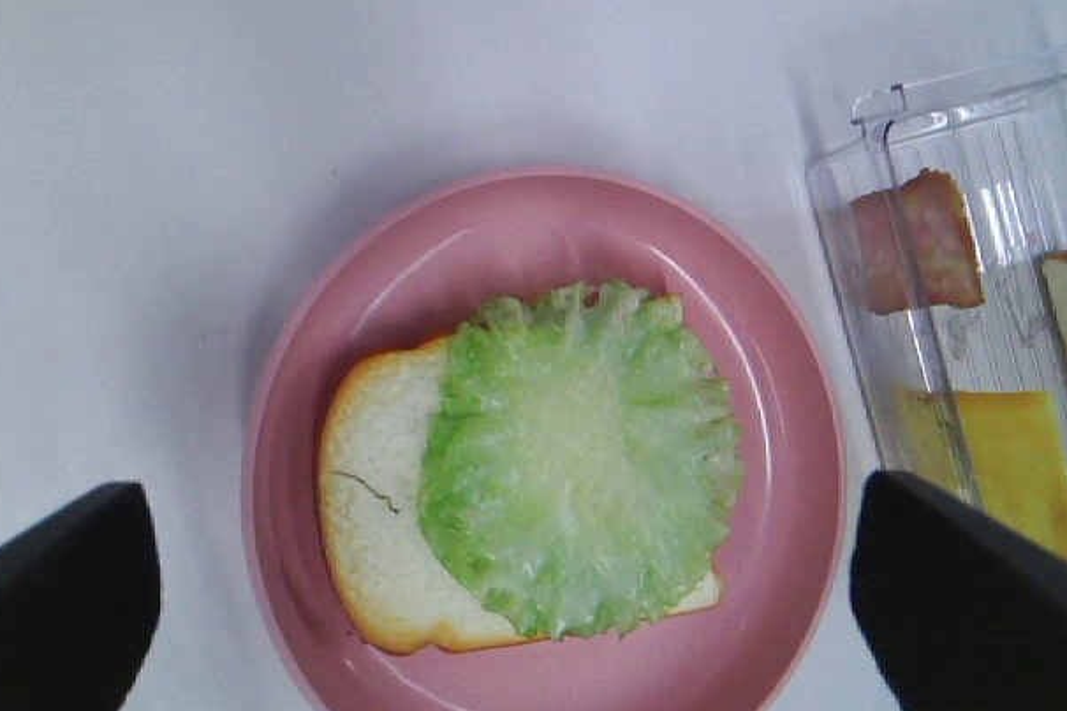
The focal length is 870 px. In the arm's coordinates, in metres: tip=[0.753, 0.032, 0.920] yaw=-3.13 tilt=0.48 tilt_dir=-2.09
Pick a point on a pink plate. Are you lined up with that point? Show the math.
Pink plate: pixel (659, 699)
Spot straight below the gripper: (364, 431)
Error right in the picture ≈ 0.108 m
Error up in the picture ≈ -0.095 m
Picture right, in the arm's axes = (cos(yaw), sin(yaw)) = (cos(-3.13), sin(-3.13)) = (-1.000, -0.012)
Picture up, in the arm's axes = (-sin(yaw), cos(yaw)) = (0.012, -1.000)
Move = error right * picture right + error up * picture up = 0.108 * (-1.000, -0.012) + (-0.095) * (0.012, -1.000) = (-0.109, 0.094) m
Goal = tip + move = (0.753, 0.032) + (-0.109, 0.094) = (0.644, 0.126) m
Length of the move = sqrt((-0.109)^2 + 0.094^2) = 0.144 m
Lined up (within 0.02 m)? 0.144 >= 0.02, so no
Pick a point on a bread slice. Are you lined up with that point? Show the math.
Bread slice: pixel (400, 595)
Spot straight below the gripper: (364, 431)
Error right in the picture ≈ 0.012 m
Error up in the picture ≈ -0.050 m
Picture right, in the arm's axes = (cos(yaw), sin(yaw)) = (cos(-3.13), sin(-3.13)) = (-1.000, -0.012)
Picture up, in the arm's axes = (-sin(yaw), cos(yaw)) = (0.012, -1.000)
Move = error right * picture right + error up * picture up = 0.012 * (-1.000, -0.012) + (-0.050) * (0.012, -1.000) = (-0.013, 0.050) m
Goal = tip + move = (0.753, 0.032) + (-0.013, 0.050) = (0.740, 0.082) m
Length of the move = sqrt((-0.013)^2 + 0.050^2) = 0.052 m
Lined up (within 0.02 m)? 0.052 >= 0.02, so no
